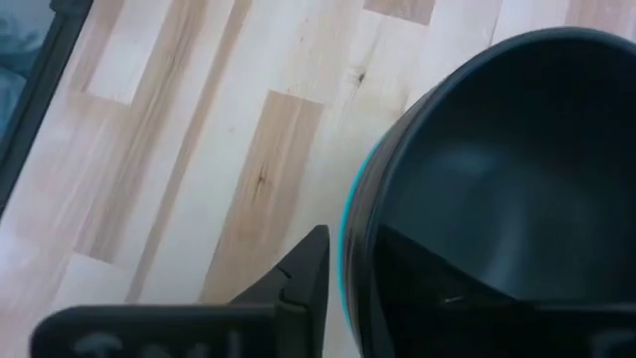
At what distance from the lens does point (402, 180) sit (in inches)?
5.31

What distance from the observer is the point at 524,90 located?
126mm

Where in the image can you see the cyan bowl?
(347, 239)

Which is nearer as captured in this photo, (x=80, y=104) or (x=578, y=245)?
(x=578, y=245)

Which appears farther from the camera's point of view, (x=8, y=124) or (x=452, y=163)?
(x=8, y=124)

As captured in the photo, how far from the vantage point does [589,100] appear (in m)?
0.125

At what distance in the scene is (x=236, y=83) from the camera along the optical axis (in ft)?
0.709

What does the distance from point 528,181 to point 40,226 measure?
0.926ft

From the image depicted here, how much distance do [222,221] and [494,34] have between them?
8.65 inches

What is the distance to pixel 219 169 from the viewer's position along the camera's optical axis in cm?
20.9

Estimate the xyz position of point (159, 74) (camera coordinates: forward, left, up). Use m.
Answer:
(0.218, 0.109, 0.072)

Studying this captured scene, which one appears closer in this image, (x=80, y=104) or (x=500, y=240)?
(x=500, y=240)

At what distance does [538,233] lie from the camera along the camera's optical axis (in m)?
0.141

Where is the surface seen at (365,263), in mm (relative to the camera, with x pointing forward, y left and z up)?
(87, -12, -22)

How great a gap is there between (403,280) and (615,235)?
0.118m

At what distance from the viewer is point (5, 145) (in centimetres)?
21.3

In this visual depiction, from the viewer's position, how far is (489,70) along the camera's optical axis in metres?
0.119

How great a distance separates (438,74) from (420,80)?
0.50 inches
